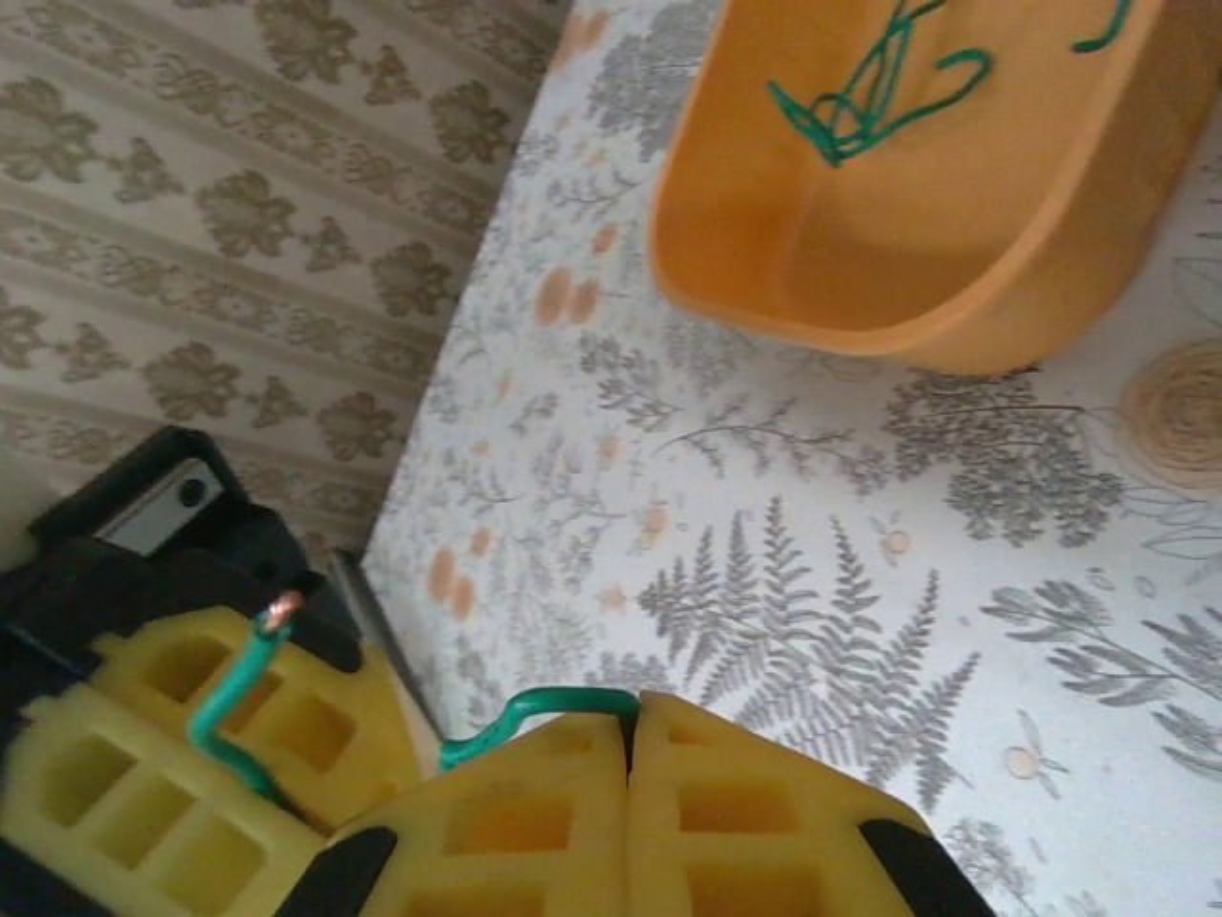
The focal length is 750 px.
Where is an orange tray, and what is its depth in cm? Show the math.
Position in the image: (957, 249)
Endpoints: (661, 186), (1173, 186)
Size in pixels = 1173 - 661 = 512 px
True size ≈ 16.1 cm
Distance = focal length × true size / size in pixels = 750 × 16.1 / 512 = 23.6 cm
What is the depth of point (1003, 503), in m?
0.222
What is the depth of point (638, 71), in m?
0.456
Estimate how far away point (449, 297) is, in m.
0.672
